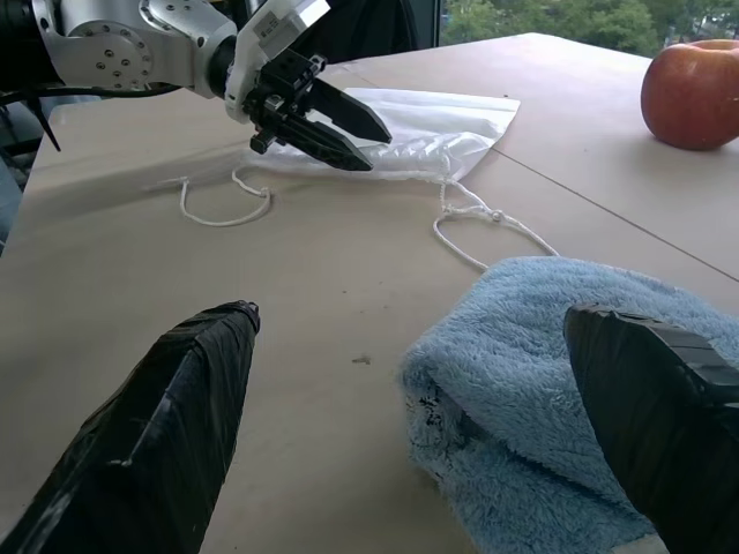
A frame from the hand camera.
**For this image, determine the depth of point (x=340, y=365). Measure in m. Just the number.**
0.207

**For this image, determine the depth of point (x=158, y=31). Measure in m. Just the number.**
0.301

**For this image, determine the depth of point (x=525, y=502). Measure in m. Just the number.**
0.132

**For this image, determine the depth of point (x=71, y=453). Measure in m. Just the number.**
0.056

